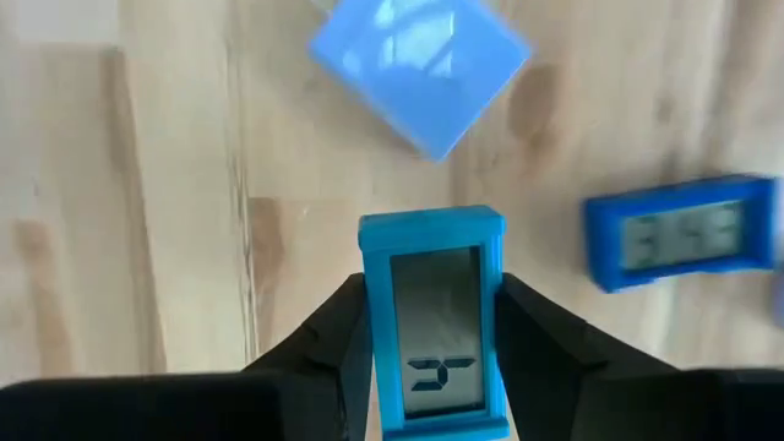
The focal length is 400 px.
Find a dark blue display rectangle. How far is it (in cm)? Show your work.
Pixel: (680, 239)
Edge pixels: (676, 184), (689, 272)
Size in the image = sqrt((689 - 676)^2 + (272 - 184)^2) = 89 px
Actual size ≈ 3.4 cm
Distance = focal length * actual size / size in the image = 400 * 3.4 / 89 = 15.3 cm
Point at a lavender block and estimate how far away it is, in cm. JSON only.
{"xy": [420, 67], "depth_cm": 12.3}
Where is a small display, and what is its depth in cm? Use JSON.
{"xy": [431, 305], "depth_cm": 9.8}
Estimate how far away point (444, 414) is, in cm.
10.4
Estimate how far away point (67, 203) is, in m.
0.165
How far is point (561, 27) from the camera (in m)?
0.144
